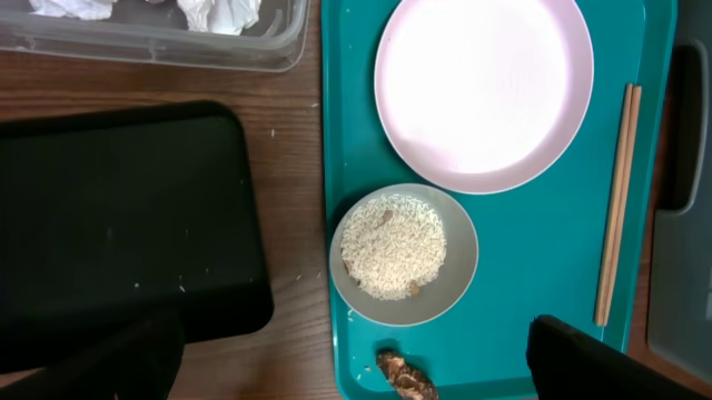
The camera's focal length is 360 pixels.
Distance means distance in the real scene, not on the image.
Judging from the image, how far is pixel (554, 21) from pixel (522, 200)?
15.4cm.
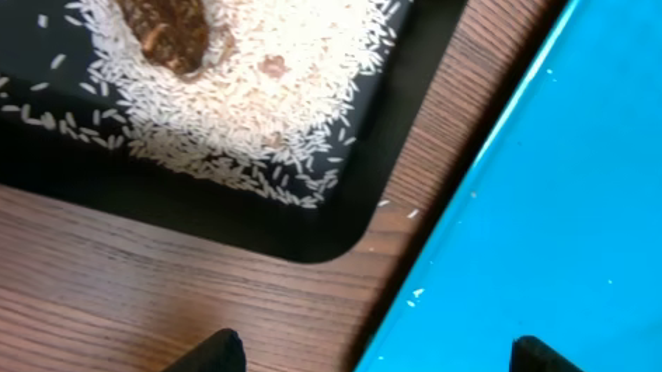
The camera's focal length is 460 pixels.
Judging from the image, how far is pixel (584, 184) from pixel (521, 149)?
4.9cm.
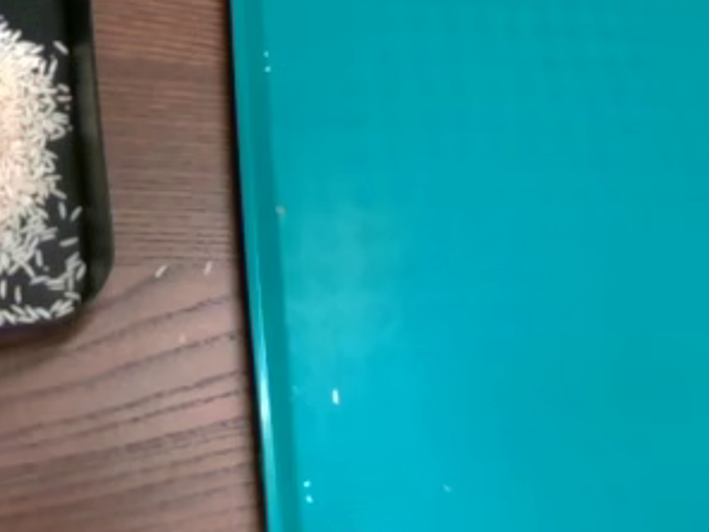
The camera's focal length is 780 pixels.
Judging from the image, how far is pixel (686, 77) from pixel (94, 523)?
35.2cm.
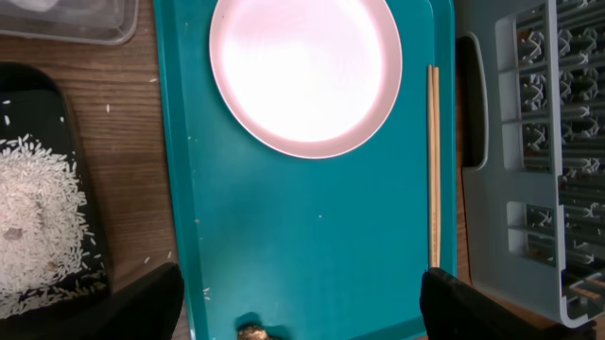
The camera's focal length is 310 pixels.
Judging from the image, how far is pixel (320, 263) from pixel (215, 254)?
10.8cm.
